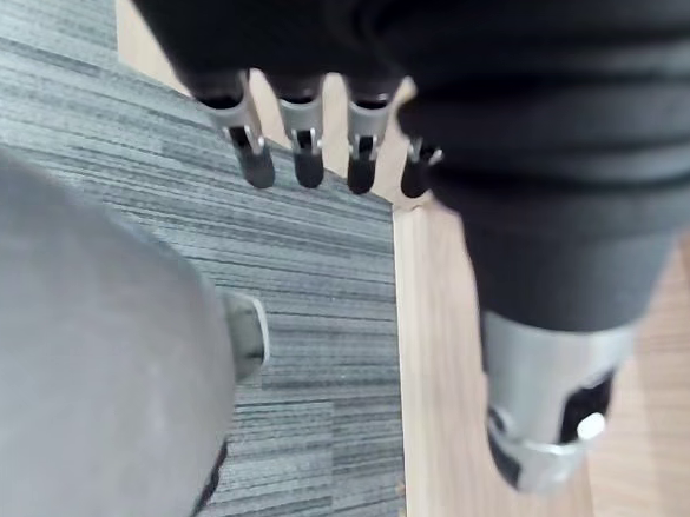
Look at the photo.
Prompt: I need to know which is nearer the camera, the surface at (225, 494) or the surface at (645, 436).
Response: The surface at (225, 494).

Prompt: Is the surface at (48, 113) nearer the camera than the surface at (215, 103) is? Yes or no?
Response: No.

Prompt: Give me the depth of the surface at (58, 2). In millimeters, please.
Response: 457 mm.

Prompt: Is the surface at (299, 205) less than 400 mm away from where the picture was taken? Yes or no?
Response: No.

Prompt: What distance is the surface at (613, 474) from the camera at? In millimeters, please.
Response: 546 mm.

